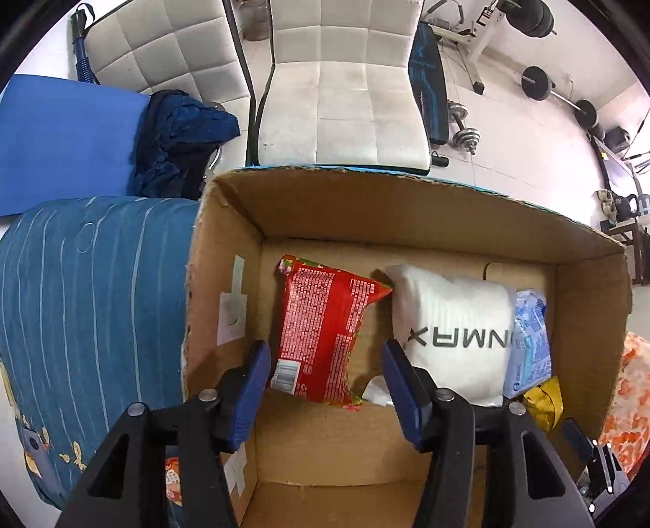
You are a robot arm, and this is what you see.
Operator: What's the depth of the cardboard box located at (364, 202) in this frame, in metres? A rough figure will do.
Robot: Around 0.12 m
Operator: What's the depth of the red packet located at (322, 328) in this frame, in metres? A rough figure will do.
Robot: Around 0.17 m
Operator: What's the depth of the light blue packet located at (530, 340) in this frame, in metres? A rough figure will do.
Robot: Around 0.16 m
Operator: What's the depth of the white packet located at (456, 332) in this frame, in metres? A rough figure will do.
Robot: Around 0.15 m
Operator: What's the depth of the surface at (174, 309) in this frame, in metres? A rough figure will do.
Robot: Around 0.20 m
Operator: What's the depth of the surface at (304, 201) in this frame, in metres? A rough figure will do.
Robot: Around 0.13 m
